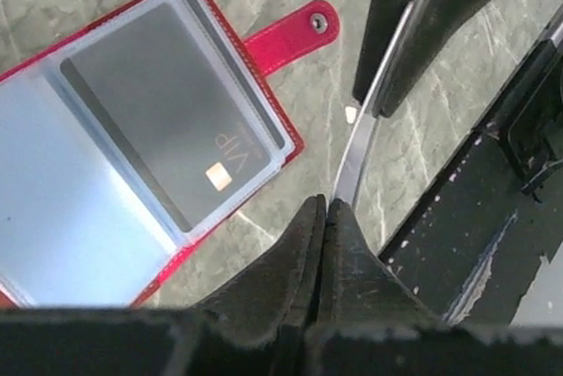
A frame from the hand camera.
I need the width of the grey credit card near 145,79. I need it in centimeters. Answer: Best guess: 8 centimeters.
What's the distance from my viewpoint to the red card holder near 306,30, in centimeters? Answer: Roughly 28 centimeters from the viewpoint.
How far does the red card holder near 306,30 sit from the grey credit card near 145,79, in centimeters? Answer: Roughly 8 centimeters in a straight line.
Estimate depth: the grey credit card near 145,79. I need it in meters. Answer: Around 0.24 meters.
